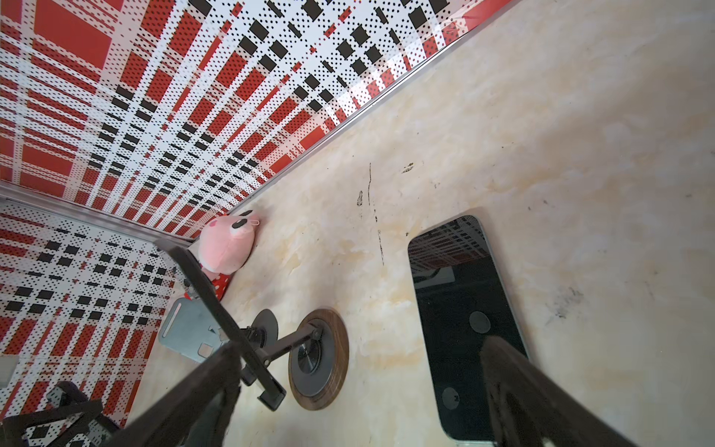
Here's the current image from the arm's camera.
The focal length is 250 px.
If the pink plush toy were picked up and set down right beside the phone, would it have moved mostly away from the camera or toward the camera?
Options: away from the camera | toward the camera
toward the camera
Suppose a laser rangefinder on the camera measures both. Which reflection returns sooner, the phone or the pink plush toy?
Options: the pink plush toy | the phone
the phone
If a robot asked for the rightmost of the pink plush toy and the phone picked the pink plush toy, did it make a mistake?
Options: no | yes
yes
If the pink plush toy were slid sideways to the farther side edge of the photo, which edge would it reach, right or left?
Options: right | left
right
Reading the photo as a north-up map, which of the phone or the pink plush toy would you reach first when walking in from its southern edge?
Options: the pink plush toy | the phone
the phone
